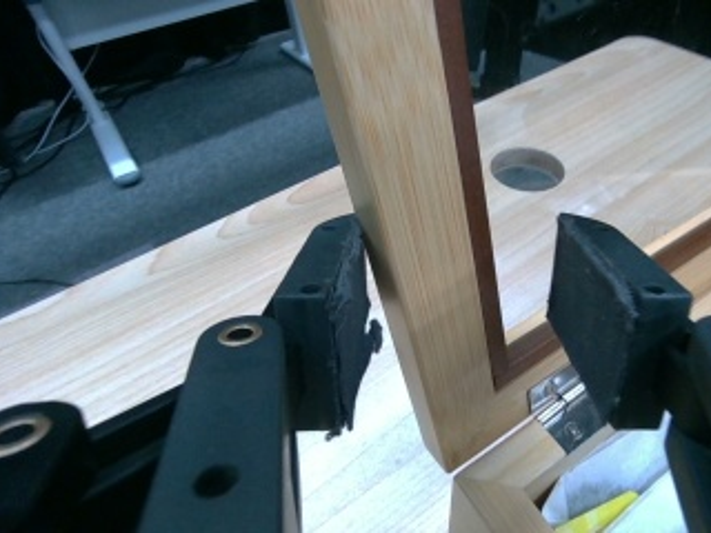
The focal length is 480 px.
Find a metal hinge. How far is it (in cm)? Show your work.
Position in the image: (565, 409)
Edge pixels: (547, 381), (585, 438)
Size in the image = √((585 − 547)² + (438 − 381)²) = 69 px
True size ≈ 1.8 cm
Distance = focal length × true size ÷ size in the image = 480 × 1.8 ÷ 69 = 12.5 cm
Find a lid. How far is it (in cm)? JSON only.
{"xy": [685, 149], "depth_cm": 33.6}
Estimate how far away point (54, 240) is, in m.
1.227
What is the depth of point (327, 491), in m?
0.187
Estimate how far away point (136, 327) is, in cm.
24.0
